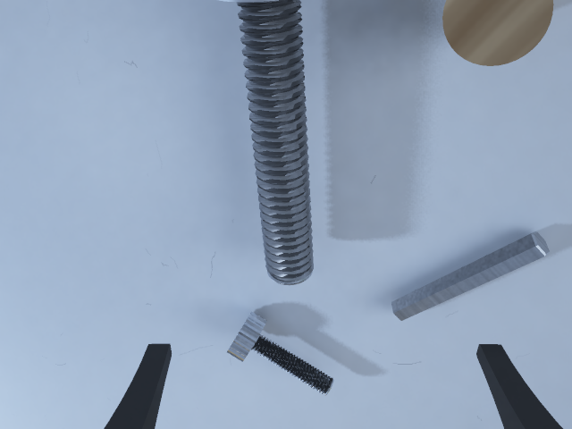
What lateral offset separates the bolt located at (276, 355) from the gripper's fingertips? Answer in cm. 1.4 cm to the left
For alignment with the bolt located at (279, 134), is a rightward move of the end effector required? no
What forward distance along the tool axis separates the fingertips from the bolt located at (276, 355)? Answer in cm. ~4.9 cm
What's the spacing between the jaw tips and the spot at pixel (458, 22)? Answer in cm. ~8.4 cm
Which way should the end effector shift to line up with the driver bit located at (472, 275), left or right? right
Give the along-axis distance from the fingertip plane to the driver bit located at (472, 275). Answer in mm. ~25 mm
